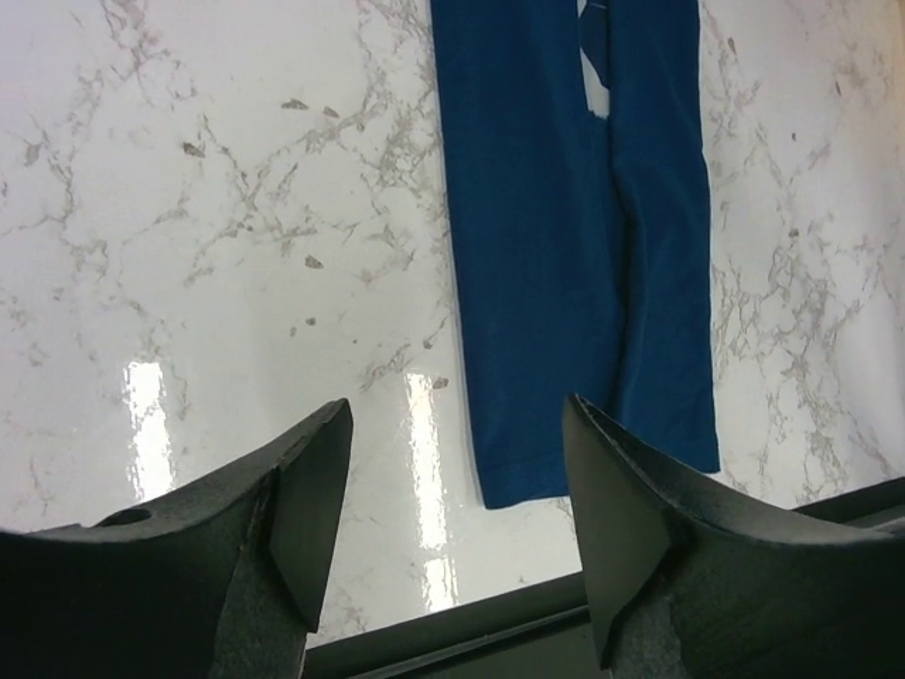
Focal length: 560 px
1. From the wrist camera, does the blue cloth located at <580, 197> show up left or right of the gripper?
Pretty sure it's right.
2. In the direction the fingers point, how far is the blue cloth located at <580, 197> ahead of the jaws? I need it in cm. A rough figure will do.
Roughly 23 cm ahead of the tips.
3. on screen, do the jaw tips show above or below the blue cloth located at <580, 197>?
The jaw tips appear below the blue cloth located at <580, 197> in the photo.
